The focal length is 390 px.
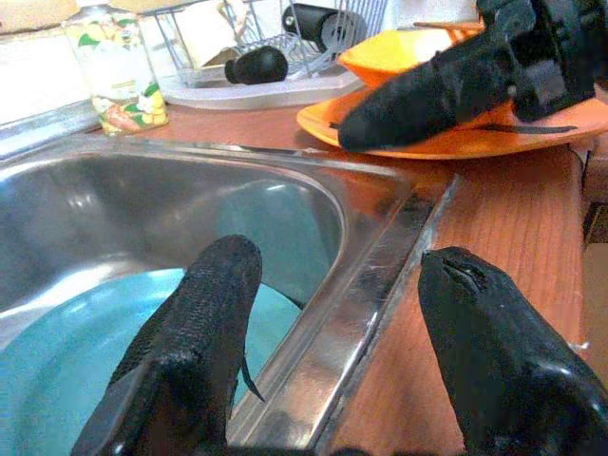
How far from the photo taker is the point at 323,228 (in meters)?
0.258

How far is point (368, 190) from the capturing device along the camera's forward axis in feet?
0.795

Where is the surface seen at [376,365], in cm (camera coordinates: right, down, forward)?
(2.5, 4.9, 13.9)

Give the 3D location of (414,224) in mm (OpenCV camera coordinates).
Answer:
(56, -2, 200)

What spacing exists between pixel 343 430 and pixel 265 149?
0.802 feet

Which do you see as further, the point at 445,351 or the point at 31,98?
the point at 31,98

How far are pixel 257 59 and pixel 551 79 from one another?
36.0cm

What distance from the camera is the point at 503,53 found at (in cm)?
14.5

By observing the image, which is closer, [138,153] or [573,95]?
[573,95]

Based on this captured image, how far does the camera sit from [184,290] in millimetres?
73

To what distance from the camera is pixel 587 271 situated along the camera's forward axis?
17.3 cm

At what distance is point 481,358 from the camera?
0.071m

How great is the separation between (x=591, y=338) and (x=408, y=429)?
0.264ft

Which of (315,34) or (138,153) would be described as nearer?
(138,153)

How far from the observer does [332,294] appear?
165 millimetres

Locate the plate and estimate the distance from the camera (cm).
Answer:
[58,332], 29.8 cm

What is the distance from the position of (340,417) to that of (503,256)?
10.9cm

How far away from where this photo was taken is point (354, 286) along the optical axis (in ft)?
0.547
